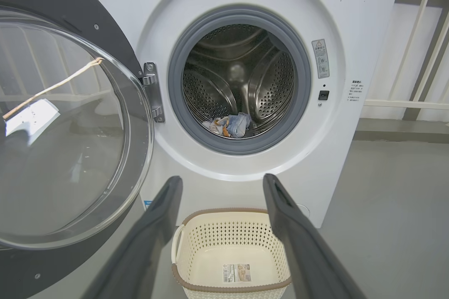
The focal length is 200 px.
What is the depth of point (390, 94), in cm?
129.6
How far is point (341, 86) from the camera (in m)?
0.443
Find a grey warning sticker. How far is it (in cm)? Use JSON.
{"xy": [321, 58], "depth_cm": 42.7}
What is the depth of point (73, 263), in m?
0.318
